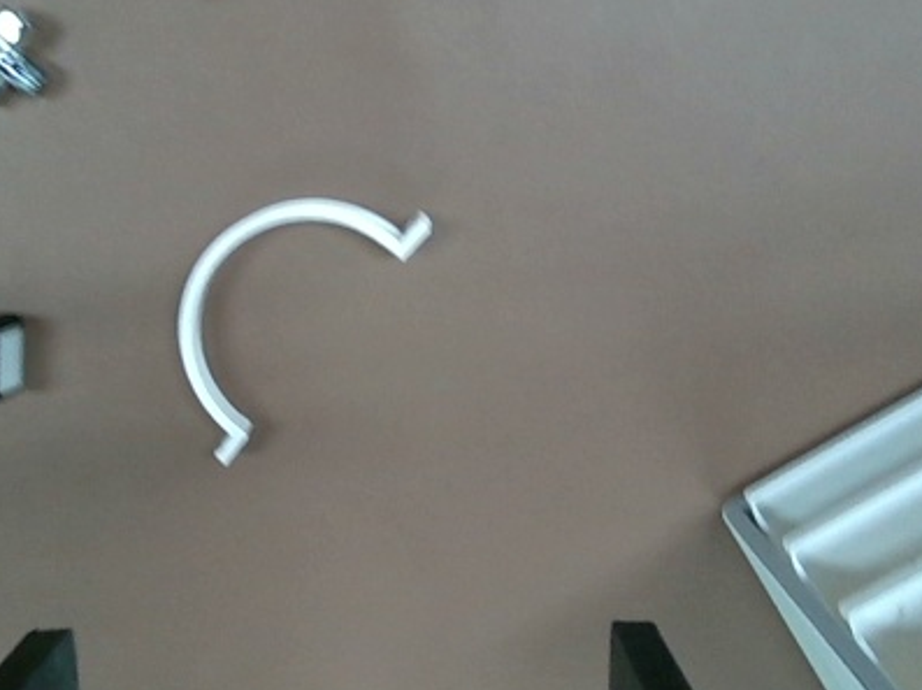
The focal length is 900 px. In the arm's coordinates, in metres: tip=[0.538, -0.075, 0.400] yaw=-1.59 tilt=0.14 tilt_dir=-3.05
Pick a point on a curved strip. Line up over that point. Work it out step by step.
Curved strip: at (400, 240)
Spot straight below the gripper: (376, 253)
Offset right in the image: about 0.015 m
Offset up in the image: about 0.010 m
Image right, in the arm's axes = (cos(yaw), sin(yaw)) = (cos(-1.59), sin(-1.59)) = (-0.019, -1.000)
Image up, in the arm's axes = (-sin(yaw), cos(yaw)) = (1.000, -0.019)
Move = offset right * image right + offset up * image up = 0.015 * (-0.019, -1.000) + 0.010 * (1.000, -0.019) = (0.010, -0.015) m
Target = tip + move = (0.538, -0.075) + (0.010, -0.015) = (0.548, -0.090) m
Distance to move = sqrt(0.010^2 + (-0.015)^2) = 0.018 m
Lined up to begin with (within 0.02 m)? 0.018 < 0.02, so yes
